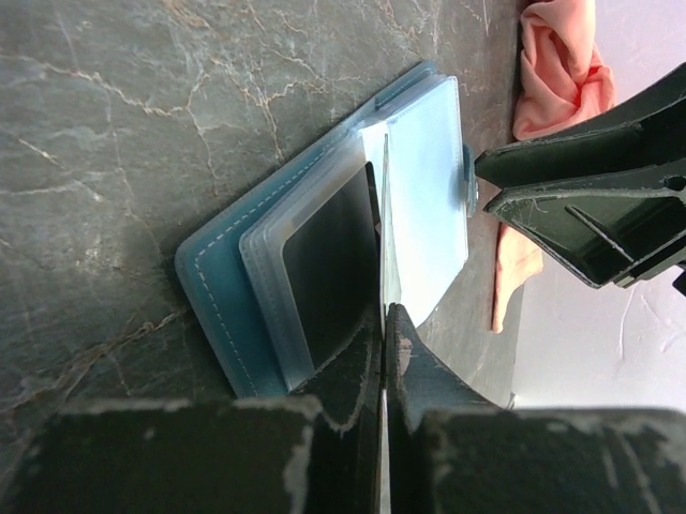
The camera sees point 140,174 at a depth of 9.3 centimeters.
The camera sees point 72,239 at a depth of 8.3 centimeters.
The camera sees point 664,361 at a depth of 56.5 centimeters.
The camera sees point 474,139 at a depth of 29.6 centimeters.
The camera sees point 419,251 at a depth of 19.3 centimeters.
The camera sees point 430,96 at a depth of 17.6 centimeters.
